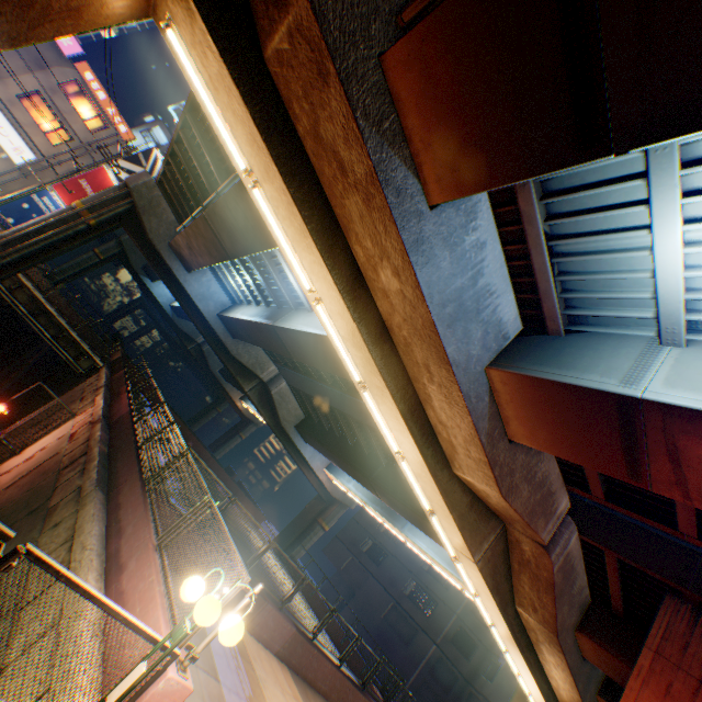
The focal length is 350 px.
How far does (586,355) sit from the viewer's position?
611cm

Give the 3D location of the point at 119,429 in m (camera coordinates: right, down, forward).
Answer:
(-8.43, 2.85, 12.75)

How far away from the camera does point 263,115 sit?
17.8 ft

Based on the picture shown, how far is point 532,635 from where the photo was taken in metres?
12.8

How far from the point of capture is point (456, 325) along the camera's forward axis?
21.0 feet

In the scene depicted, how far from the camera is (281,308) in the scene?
18312 mm

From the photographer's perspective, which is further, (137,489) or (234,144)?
(137,489)

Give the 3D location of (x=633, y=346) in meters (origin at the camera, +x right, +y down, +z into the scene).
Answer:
(4.69, -0.08, 5.83)

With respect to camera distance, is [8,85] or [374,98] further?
[8,85]

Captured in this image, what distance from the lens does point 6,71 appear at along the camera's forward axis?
26.0 metres

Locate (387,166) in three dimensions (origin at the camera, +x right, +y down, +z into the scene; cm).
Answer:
(53, -268, 509)

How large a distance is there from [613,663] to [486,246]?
13.9 m

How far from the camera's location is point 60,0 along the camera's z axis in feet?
14.8

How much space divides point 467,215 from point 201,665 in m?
10.3

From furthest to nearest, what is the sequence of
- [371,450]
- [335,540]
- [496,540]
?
1. [335,540]
2. [371,450]
3. [496,540]

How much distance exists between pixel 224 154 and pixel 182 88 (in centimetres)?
5950

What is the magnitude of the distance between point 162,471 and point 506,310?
29.1 ft

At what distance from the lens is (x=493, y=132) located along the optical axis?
4.34 meters

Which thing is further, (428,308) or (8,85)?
(8,85)

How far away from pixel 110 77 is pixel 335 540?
71655 millimetres

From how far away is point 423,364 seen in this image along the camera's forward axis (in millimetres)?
7133

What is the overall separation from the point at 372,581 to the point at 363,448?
23771mm

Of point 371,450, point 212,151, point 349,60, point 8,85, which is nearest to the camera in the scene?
point 349,60
